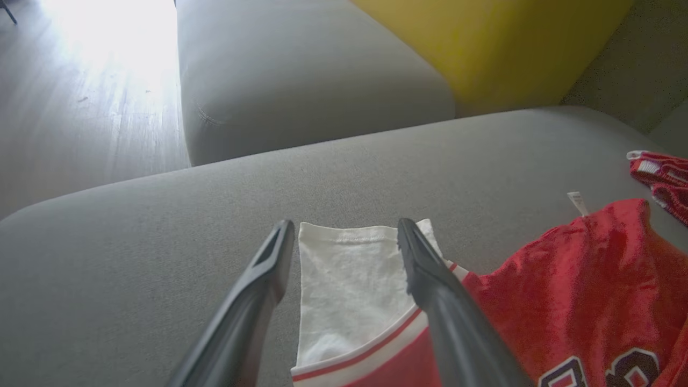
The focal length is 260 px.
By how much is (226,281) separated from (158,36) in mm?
1756

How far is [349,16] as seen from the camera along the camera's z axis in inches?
28.35

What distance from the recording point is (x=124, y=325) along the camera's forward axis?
189mm

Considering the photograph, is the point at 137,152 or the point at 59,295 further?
the point at 137,152

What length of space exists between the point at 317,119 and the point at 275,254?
0.424 meters

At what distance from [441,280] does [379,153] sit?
0.289 meters

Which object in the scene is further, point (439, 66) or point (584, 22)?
point (439, 66)

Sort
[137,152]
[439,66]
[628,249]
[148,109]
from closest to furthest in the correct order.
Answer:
[628,249] → [439,66] → [137,152] → [148,109]

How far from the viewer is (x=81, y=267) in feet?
0.705

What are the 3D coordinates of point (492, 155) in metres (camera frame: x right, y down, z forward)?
(0.207, -0.069, 0.363)

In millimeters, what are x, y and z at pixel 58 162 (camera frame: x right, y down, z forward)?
(-887, -133, 769)

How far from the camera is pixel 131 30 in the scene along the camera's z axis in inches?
53.72

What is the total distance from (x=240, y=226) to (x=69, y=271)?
14.6 cm

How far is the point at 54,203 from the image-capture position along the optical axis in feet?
0.862

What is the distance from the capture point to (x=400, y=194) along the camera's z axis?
0.296m

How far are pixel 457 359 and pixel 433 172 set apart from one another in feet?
0.948

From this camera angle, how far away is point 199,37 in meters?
0.568

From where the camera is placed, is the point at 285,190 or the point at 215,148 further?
the point at 215,148

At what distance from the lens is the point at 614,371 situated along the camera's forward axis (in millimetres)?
200

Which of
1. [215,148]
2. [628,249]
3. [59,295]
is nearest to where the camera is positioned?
[59,295]

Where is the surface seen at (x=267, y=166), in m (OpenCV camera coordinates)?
(-0.094, -0.047, 0.320)

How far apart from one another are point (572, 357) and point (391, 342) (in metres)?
0.145

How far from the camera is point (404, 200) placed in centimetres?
29.0
